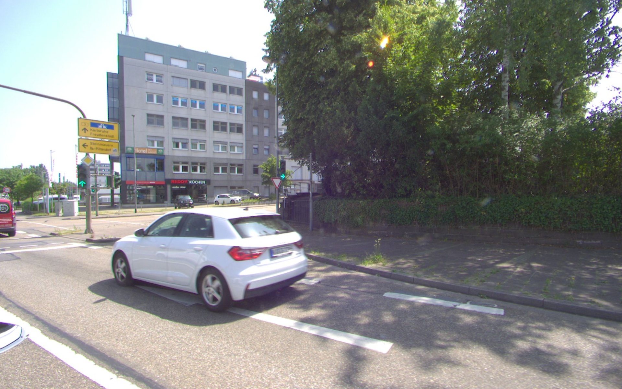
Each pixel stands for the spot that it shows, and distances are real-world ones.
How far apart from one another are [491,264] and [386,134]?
17.1ft

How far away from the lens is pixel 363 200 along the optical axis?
12591mm

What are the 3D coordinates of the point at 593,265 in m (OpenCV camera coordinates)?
(5.86, 1.31, 6.62)

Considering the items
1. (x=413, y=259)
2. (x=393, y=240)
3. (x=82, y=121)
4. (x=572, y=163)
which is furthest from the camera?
(x=82, y=121)

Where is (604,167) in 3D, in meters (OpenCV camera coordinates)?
(8.06, -0.87, 8.74)

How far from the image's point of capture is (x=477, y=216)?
990 cm

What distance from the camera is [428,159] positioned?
35.8 feet

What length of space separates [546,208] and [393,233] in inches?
178

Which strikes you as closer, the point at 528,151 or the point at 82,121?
the point at 528,151

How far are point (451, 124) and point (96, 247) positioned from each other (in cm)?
1269

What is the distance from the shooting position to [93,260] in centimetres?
851

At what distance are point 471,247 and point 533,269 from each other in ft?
8.92

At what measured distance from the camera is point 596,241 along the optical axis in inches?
330

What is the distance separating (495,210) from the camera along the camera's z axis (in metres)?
9.59

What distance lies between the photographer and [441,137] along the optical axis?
1033 cm

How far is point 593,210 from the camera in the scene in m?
8.40

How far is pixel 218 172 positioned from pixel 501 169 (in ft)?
153

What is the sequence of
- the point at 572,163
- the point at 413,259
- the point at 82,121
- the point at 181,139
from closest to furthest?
the point at 413,259
the point at 572,163
the point at 82,121
the point at 181,139

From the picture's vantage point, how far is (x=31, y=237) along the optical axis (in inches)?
562

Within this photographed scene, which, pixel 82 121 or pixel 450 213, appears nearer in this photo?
pixel 450 213

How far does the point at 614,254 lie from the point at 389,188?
6.24m

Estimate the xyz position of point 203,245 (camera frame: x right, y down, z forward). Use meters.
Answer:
(-1.54, 0.62, 4.58)

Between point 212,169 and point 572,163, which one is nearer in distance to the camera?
point 572,163
